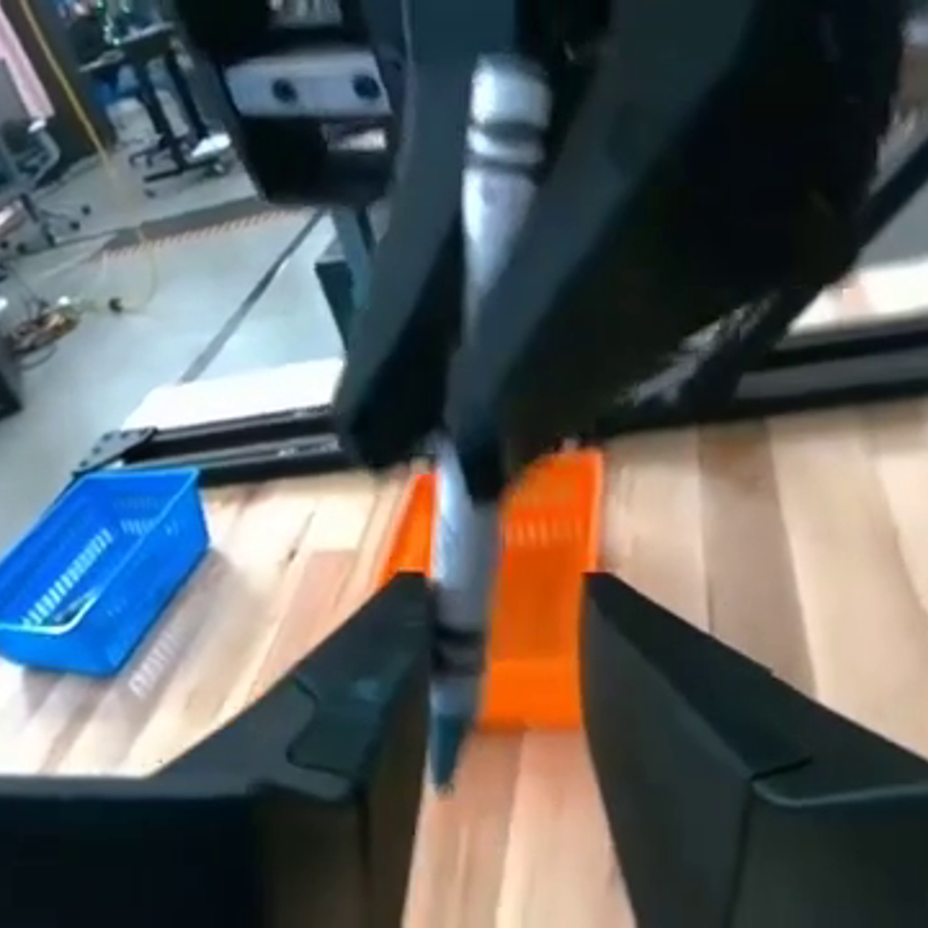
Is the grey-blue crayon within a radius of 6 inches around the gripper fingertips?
yep

